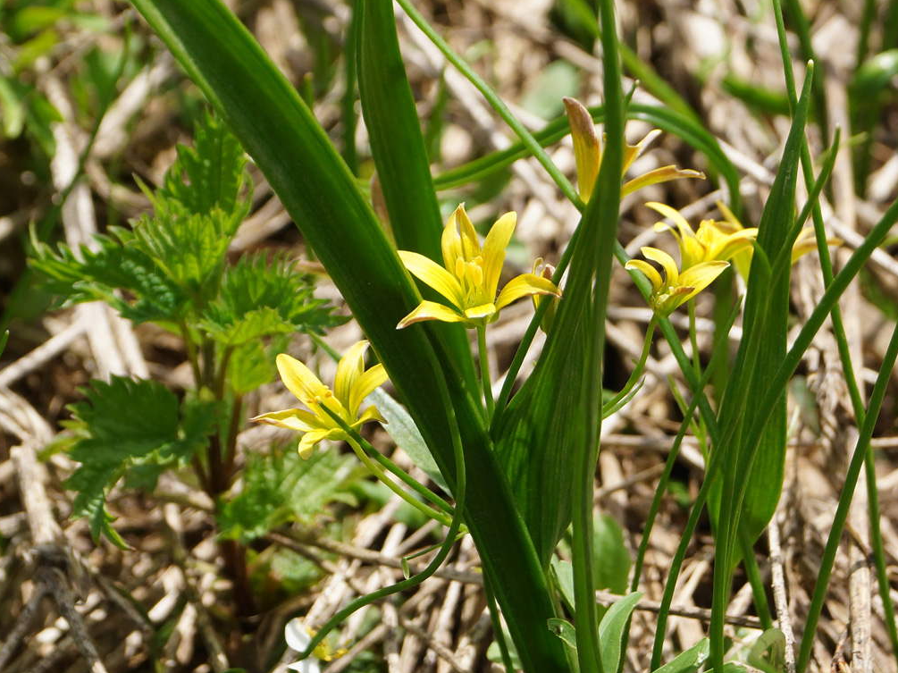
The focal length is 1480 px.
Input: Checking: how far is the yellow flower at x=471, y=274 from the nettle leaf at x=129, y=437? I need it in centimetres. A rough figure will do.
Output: roughly 10 cm
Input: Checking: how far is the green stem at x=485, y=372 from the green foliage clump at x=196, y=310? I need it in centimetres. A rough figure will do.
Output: roughly 9 cm
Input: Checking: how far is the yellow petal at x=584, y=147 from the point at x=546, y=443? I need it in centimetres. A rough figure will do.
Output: roughly 6 cm
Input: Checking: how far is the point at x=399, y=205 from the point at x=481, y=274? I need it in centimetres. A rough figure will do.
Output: roughly 3 cm
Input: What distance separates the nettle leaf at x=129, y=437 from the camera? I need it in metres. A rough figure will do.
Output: roughly 0.32 m
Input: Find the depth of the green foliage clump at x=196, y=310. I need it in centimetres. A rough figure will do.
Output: roughly 33 cm
